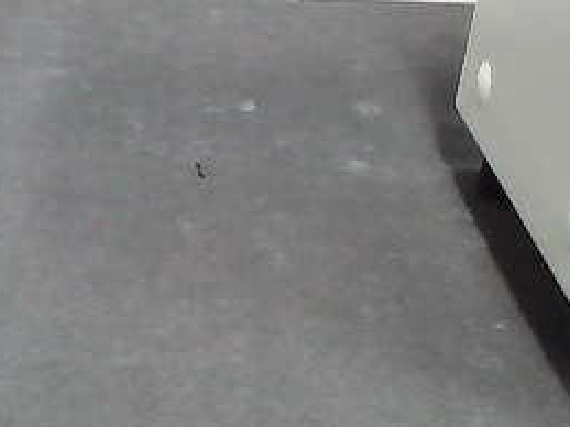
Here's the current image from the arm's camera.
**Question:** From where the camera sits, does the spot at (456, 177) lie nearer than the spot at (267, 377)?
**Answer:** No

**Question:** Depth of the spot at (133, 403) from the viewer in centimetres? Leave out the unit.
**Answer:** 31.9

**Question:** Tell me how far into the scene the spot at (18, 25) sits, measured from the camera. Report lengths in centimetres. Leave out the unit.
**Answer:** 63.7

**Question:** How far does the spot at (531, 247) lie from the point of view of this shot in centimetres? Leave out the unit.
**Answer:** 43.5

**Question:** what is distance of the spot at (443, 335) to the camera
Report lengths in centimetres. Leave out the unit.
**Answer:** 37.1

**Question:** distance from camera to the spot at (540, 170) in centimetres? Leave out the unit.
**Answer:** 37.6

